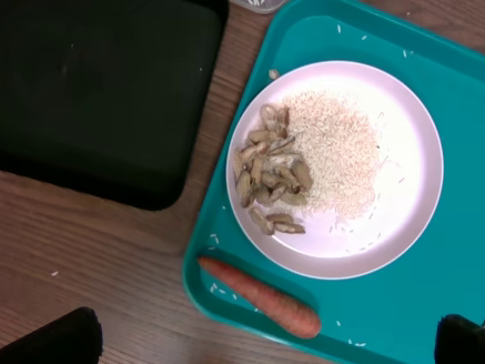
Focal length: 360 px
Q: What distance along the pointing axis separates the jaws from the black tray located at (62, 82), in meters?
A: roughly 0.254 meters
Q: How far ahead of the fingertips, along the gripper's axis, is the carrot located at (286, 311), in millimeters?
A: roughly 173 millimeters
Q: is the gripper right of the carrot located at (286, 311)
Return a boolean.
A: false
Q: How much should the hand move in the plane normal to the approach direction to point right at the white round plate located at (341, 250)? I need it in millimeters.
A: right 66 millimeters, down 116 millimeters
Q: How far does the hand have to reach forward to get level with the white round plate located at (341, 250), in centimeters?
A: roughly 21.0 centimeters
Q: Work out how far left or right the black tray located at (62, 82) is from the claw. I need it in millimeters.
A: left 180 millimeters
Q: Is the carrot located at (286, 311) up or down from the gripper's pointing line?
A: down
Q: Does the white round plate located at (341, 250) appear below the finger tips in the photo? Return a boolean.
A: false
